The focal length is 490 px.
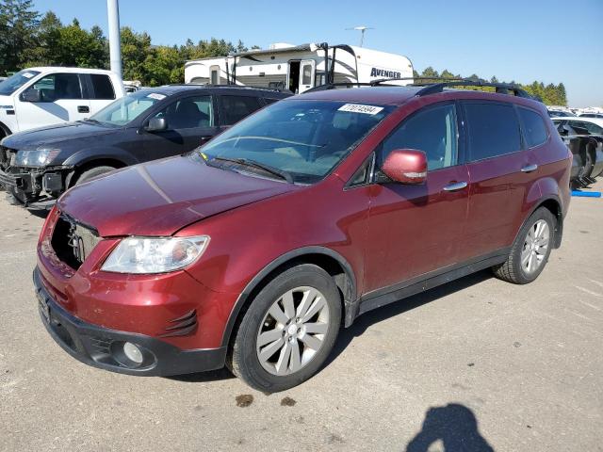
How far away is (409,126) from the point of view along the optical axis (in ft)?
11.1

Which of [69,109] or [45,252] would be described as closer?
[45,252]

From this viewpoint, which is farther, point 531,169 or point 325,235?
point 531,169

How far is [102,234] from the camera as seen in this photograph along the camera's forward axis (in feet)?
8.10

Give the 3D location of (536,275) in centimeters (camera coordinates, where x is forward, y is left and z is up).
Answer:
(488, -232, -49)

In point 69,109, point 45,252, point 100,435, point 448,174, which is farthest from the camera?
point 69,109

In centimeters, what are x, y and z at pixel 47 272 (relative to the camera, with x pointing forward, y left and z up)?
(273, 140, -26)

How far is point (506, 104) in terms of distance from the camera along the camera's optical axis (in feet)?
14.1

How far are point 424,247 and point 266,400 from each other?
1.50 m

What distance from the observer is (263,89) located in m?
7.58

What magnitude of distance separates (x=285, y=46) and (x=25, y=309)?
10879mm

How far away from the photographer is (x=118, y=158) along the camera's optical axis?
6.08 meters

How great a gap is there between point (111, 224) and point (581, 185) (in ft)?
33.1

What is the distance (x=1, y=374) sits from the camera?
288 centimetres

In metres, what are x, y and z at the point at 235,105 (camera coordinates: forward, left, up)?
(7.10, 0.95, 1.72)

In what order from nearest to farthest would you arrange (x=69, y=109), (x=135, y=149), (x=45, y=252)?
(x=45, y=252)
(x=135, y=149)
(x=69, y=109)

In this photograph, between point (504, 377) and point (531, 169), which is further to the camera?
point (531, 169)

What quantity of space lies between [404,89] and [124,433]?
3007mm

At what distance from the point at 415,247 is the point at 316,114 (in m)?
1.21

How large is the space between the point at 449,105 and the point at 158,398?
2.83m

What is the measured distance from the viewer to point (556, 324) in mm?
3971

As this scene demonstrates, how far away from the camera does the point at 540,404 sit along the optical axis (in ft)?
9.38

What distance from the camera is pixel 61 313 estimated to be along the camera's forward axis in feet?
8.29
